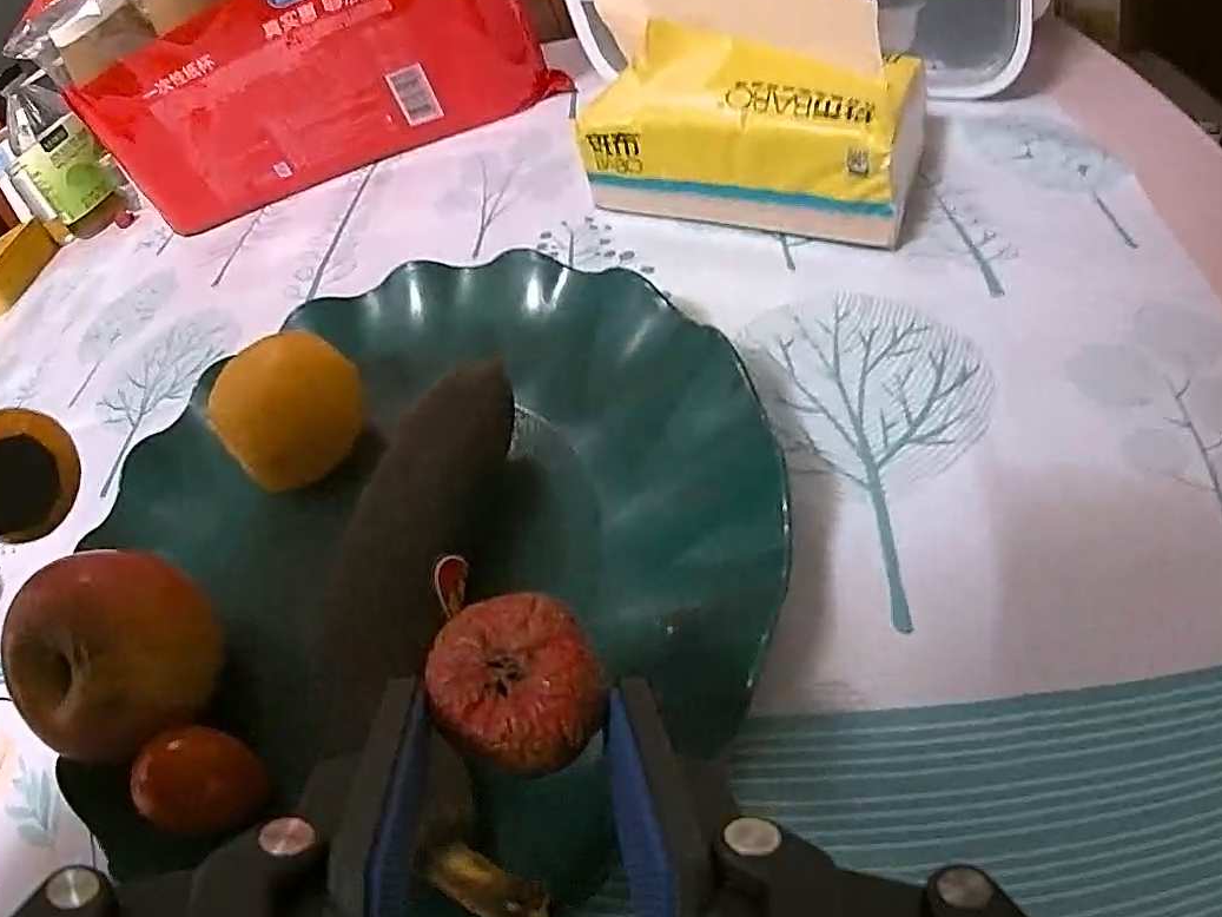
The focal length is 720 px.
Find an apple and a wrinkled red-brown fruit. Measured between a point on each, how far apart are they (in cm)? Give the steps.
Apple: pixel (110, 639), depth ≈ 16.7 cm
Wrinkled red-brown fruit: pixel (515, 687), depth ≈ 11.2 cm
Difference in the image plane ≈ 10.7 cm
Depth difference = 16.7 - 11.2 = 5.5 cm
Straight-line distance = √(difference in the image plane² + depth difference²) = √(10.7² + 5.5²) = 12.0 cm
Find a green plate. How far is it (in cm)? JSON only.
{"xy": [646, 480], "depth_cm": 19.9}
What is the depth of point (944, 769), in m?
0.139
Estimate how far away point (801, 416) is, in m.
0.208
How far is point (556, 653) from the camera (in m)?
0.115
